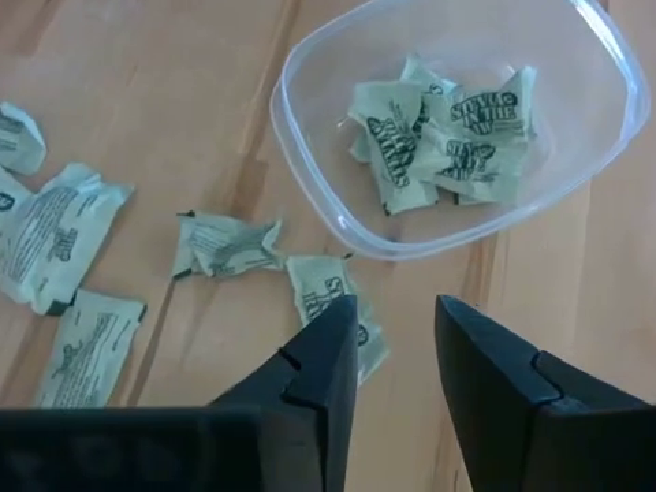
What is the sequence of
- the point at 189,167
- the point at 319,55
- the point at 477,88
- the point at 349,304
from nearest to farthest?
the point at 349,304
the point at 319,55
the point at 189,167
the point at 477,88

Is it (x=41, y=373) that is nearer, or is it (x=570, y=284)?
(x=41, y=373)

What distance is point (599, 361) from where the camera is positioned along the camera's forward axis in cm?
18.9

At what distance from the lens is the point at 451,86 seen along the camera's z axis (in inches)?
7.88

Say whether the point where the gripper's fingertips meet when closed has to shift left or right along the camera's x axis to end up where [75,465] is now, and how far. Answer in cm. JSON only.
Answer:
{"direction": "left", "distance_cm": 3.9}

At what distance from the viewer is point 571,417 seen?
0.174ft

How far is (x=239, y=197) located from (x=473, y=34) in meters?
0.146

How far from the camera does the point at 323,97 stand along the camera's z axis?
0.207 m

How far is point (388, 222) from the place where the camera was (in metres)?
0.196

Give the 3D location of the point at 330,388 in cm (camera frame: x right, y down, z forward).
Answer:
(0.0, 2.0, 6.3)

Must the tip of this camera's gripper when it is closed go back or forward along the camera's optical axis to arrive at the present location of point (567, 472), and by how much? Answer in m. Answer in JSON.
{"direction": "back", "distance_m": 0.056}

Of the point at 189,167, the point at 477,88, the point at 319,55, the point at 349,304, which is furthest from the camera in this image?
the point at 477,88

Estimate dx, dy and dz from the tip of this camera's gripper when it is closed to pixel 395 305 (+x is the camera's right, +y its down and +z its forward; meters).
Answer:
(0.010, 0.007, 0.080)

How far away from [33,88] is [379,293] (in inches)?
6.67

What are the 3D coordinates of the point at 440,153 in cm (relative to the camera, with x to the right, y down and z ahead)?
(4.8, -3.9, 18.4)

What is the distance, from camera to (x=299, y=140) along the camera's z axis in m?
0.152

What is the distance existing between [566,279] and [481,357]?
148mm

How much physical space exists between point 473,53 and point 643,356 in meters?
0.166

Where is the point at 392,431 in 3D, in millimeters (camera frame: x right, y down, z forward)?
(26, 74, 176)

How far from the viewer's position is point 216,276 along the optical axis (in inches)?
7.22

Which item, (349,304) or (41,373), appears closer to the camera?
(349,304)

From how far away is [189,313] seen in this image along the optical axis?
18.0cm

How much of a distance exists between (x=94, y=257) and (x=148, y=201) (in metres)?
0.030

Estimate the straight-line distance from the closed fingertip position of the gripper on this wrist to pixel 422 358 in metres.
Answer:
0.083

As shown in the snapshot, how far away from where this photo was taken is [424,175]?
0.190 m

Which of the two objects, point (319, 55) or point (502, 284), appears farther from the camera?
point (502, 284)

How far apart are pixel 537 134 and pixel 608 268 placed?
0.241 feet
